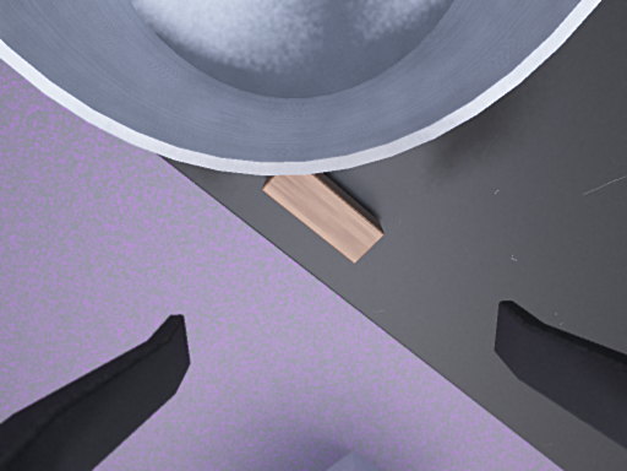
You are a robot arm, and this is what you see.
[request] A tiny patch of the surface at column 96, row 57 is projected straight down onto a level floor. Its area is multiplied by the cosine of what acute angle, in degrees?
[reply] 86
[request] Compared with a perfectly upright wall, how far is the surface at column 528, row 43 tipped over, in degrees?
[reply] 1
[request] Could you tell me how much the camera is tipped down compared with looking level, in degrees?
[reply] 66
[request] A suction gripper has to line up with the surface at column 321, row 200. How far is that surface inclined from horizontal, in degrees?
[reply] 0
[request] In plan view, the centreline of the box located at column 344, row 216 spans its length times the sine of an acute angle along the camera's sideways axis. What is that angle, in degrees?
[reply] 50
